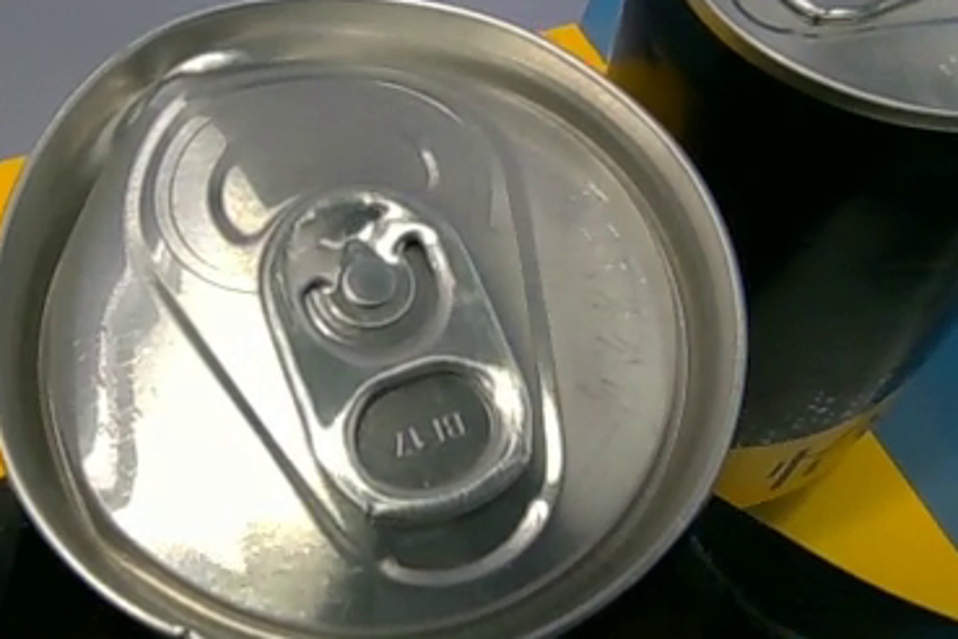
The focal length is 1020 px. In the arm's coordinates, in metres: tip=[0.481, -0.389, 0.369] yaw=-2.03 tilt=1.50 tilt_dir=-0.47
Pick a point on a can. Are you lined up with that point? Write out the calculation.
Can: at (362, 346)
Going straight down, the gripper lands at: (373, 420)
Error right in the image ≈ -0.009 m
Error up in the image ≈ -0.022 m (measured in the arm's xy plane; from this camera angle, the point appears above the landing spot)
Image right, in the arm's axes = (cos(yaw), sin(yaw)) = (cos(-2.03), sin(-2.03)) = (-0.443, -0.896)
Image up, in the arm's axes = (-sin(yaw), cos(yaw)) = (0.896, -0.443)
Move = error right * image right + error up * image up = -0.009 * (-0.443, -0.896) + (-0.022) * (0.896, -0.443) = (-0.016, 0.018) m
New position = tip + move = (0.481, -0.389) + (-0.016, 0.018) = (0.465, -0.371) m
Length of the move = sqrt((-0.016)^2 + 0.018^2) = 0.024 m
Lined up (within 0.02 m)? 0.024 >= 0.02, so no
